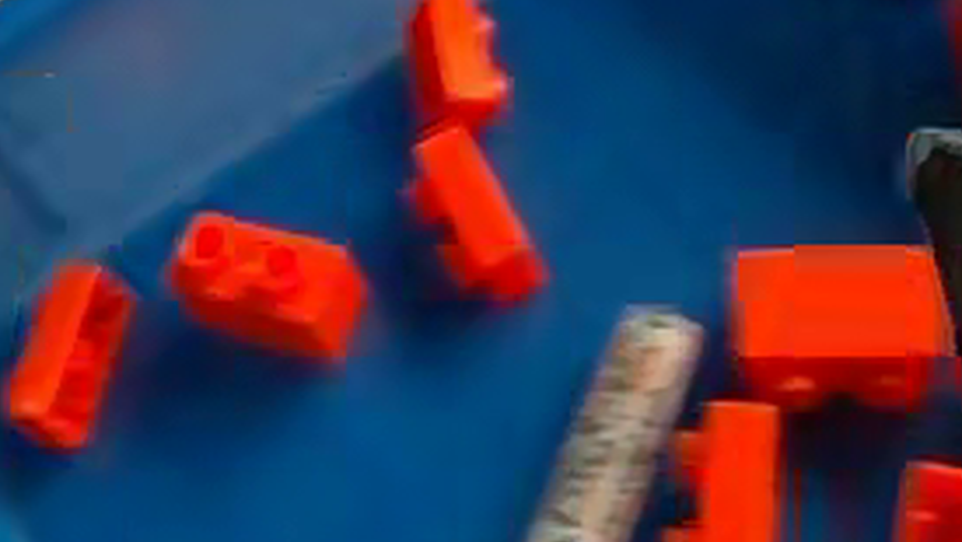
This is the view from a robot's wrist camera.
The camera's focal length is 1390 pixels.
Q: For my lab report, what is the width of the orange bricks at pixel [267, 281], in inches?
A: 0.9
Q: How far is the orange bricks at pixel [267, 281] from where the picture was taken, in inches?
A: 9.3
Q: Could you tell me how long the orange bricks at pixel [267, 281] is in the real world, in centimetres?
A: 3.4
